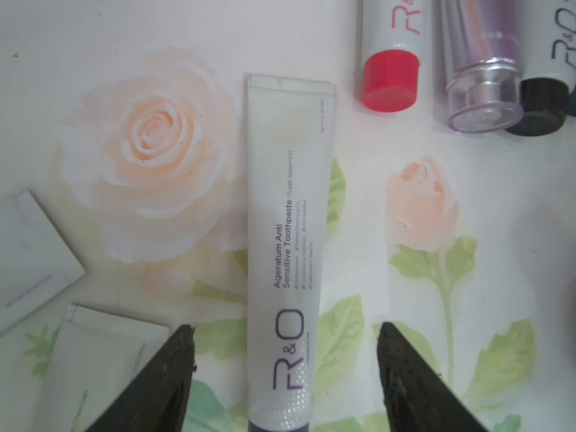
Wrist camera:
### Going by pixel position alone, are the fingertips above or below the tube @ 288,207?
below

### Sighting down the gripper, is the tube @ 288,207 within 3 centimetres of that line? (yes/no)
yes

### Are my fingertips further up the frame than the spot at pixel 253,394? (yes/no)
yes

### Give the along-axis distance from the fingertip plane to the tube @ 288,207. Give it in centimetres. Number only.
5.3

